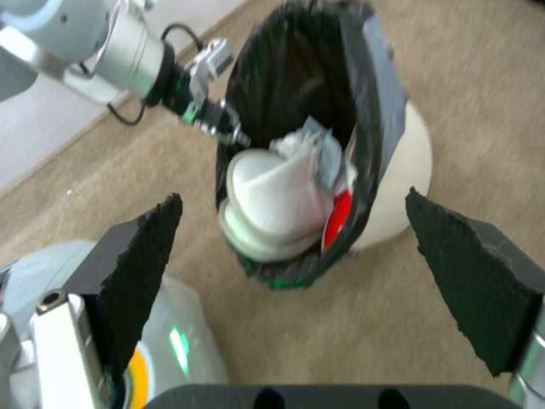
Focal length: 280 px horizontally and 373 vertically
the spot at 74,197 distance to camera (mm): 777
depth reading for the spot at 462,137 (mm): 566
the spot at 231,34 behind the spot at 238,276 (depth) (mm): 322
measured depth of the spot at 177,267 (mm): 615
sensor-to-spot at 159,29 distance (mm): 829
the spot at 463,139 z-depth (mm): 565
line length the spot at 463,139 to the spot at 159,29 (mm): 833
